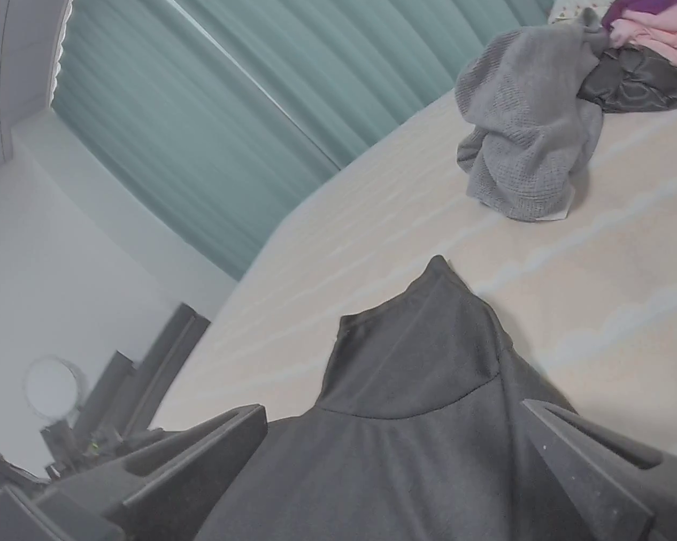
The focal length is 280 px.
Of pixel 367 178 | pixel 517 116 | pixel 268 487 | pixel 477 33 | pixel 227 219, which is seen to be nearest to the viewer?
pixel 517 116

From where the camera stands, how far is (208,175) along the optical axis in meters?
1.951

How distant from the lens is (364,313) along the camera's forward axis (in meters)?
0.263

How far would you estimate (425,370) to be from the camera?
160 mm

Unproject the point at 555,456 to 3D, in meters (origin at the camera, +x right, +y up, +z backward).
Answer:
(0.059, -0.053, -0.054)

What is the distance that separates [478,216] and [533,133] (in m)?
0.106

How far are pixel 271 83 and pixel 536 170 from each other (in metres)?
1.643

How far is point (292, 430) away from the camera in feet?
0.778

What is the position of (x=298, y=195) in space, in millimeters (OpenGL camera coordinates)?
(-277, 497, -1850)

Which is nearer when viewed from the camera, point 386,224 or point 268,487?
point 268,487

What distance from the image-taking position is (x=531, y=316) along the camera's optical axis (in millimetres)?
146

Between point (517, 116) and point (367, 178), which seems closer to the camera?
point (517, 116)

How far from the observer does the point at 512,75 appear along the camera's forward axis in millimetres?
177

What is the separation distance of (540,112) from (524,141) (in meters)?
0.036

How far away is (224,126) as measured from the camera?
64.96 inches

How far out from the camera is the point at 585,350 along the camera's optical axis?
0.351 feet

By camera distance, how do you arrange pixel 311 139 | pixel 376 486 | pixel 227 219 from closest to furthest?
pixel 376 486 → pixel 311 139 → pixel 227 219

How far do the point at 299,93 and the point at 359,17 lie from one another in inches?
20.05

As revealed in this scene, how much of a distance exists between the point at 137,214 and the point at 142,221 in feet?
0.281

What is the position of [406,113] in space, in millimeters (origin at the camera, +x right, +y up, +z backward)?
(332, 816, -1293)

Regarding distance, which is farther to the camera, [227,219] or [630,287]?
[227,219]

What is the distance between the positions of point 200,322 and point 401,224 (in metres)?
2.315

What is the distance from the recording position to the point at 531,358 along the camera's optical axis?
130 mm
